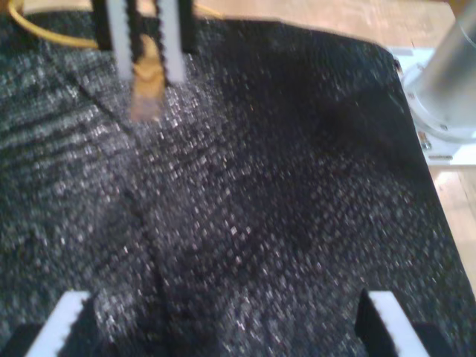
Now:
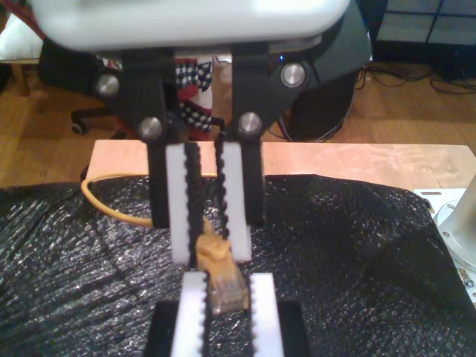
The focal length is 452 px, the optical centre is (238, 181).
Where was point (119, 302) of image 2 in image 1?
[48, 145]
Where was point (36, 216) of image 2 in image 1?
out of view
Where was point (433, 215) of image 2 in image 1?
[401, 75]
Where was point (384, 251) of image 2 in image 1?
[342, 105]
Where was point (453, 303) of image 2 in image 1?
[405, 160]
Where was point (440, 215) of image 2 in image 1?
[408, 76]
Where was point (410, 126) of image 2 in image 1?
out of view
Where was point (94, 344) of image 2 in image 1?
[21, 187]
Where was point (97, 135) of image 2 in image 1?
out of view
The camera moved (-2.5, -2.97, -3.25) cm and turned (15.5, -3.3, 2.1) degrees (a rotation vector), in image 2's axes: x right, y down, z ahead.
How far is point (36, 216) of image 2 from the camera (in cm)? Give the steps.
In image 1: out of view, so can't triangulate
Depth by eye ≈ 45.5 cm
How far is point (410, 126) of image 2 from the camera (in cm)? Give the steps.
In image 1: out of view, so can't triangulate
Depth by eye ≈ 216.6 cm
